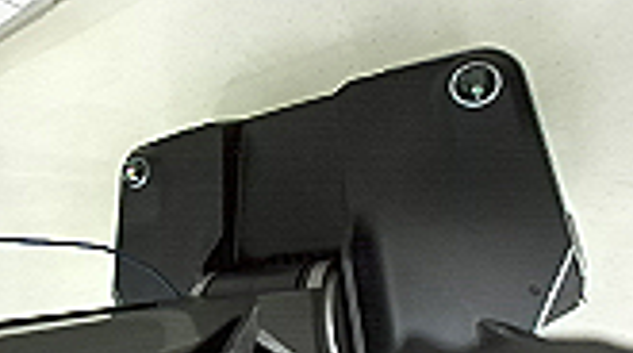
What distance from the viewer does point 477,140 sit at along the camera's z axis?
1.296 feet

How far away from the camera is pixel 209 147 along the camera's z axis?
0.55 meters

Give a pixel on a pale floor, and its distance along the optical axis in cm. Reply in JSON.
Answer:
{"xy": [235, 63], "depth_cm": 88.4}

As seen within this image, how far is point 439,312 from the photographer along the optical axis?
1.240ft

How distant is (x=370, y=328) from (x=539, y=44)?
594 mm

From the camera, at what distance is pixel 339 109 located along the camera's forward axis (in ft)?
1.51

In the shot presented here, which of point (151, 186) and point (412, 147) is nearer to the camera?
point (412, 147)

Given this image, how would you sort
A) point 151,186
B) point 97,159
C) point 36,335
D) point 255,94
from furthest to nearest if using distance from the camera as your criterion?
1. point 97,159
2. point 255,94
3. point 151,186
4. point 36,335

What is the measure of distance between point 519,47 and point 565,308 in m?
0.49

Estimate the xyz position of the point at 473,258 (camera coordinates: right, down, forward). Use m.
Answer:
(0.172, 0.090, 0.378)

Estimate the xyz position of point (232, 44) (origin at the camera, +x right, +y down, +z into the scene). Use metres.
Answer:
(-0.218, -0.342, 0.895)

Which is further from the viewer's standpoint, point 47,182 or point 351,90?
point 47,182

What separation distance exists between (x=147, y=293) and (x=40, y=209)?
33.31 inches

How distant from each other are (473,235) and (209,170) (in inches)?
15.08

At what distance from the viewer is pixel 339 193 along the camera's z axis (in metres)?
0.47

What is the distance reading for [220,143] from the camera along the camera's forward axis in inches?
21.40

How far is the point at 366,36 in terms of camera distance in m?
0.77

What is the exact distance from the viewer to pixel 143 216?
577 millimetres
